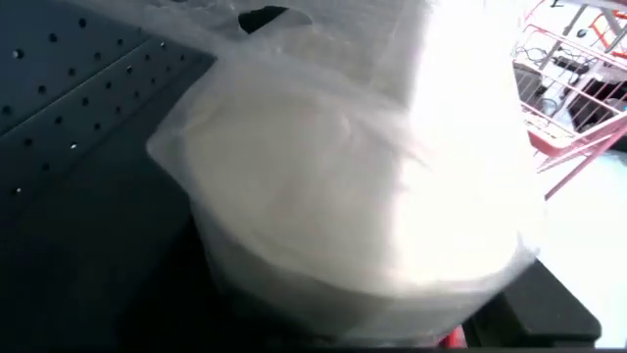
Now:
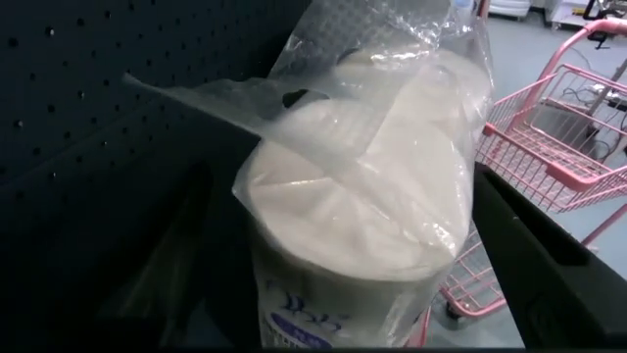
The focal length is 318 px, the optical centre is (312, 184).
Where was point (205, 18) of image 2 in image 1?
out of view
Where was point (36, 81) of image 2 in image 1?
out of view
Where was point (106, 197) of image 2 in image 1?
[43, 216]
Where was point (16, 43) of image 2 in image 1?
out of view
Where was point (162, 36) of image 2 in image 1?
out of view
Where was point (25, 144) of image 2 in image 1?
out of view
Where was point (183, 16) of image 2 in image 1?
out of view
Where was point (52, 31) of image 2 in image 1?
out of view
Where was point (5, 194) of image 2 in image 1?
out of view
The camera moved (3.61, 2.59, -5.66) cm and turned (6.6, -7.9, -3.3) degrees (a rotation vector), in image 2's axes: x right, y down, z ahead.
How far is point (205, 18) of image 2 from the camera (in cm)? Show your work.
In image 1: out of view, so can't triangulate
Estimated depth: about 36.1 cm
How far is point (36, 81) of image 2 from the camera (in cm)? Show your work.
In image 1: out of view, so can't triangulate
Estimated depth: about 23.1 cm
